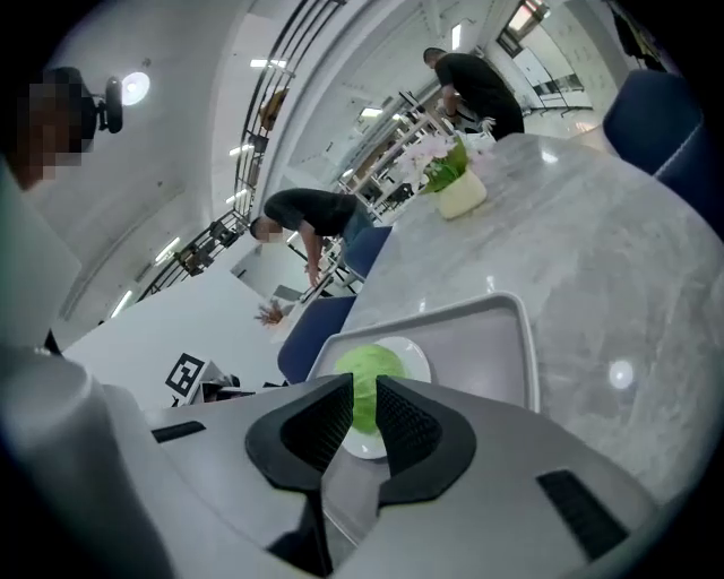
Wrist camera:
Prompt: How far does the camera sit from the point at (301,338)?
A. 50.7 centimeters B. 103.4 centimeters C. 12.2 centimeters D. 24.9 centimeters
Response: A.

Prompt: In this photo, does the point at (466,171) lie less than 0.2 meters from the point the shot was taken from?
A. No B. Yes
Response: A.

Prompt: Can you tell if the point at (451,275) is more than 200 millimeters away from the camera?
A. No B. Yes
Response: B.

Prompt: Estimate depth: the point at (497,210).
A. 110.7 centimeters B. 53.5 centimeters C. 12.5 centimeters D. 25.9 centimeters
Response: D.

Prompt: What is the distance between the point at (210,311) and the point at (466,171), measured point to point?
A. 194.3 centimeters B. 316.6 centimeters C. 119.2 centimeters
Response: B.

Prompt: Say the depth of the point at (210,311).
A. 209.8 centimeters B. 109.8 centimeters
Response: A.

